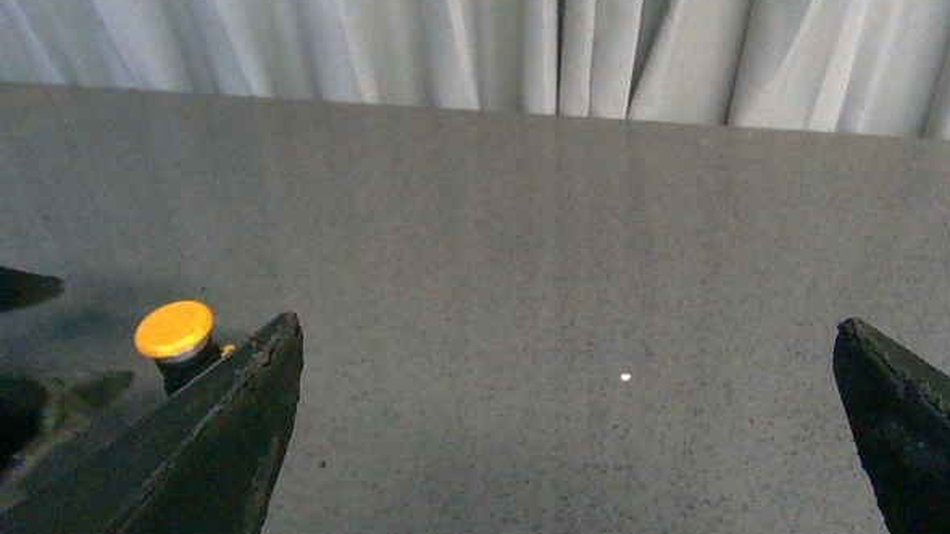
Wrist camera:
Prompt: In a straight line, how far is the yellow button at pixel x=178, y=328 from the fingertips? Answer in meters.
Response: 0.289

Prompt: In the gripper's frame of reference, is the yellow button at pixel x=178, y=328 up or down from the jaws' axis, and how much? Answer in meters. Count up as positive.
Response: -0.152

